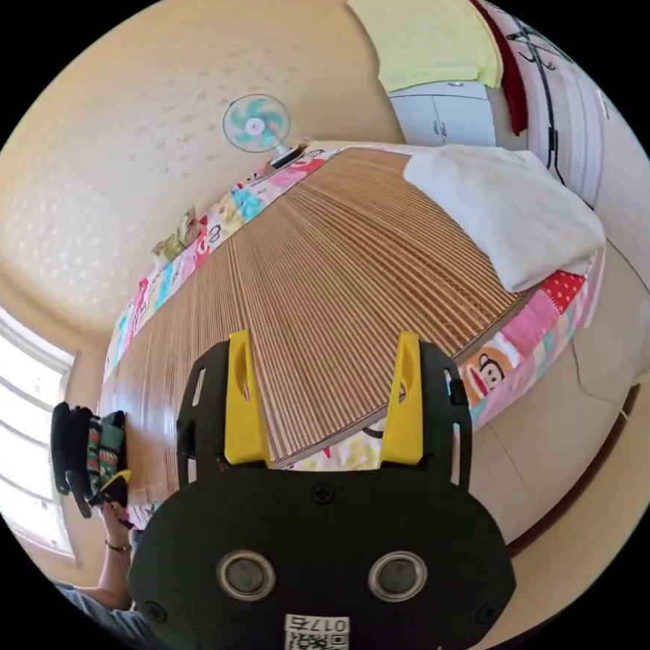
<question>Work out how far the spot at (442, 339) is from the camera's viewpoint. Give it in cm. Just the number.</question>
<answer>24.1</answer>
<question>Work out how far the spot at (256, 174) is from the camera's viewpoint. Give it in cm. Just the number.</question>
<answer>112.4</answer>
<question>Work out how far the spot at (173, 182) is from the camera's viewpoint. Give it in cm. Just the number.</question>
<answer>98.0</answer>
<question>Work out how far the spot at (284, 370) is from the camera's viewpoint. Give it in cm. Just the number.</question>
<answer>33.5</answer>
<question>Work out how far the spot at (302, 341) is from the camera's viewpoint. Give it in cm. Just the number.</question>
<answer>34.6</answer>
